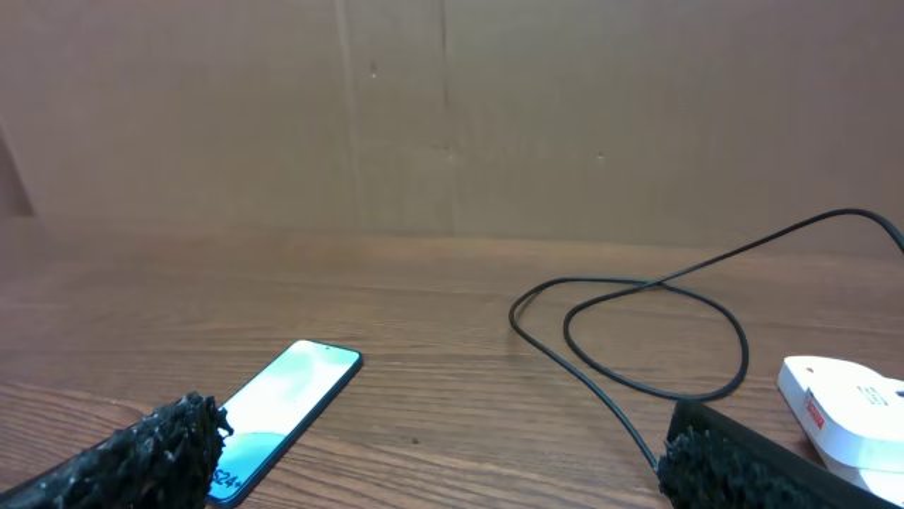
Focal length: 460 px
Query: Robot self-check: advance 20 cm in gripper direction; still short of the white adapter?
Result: No.
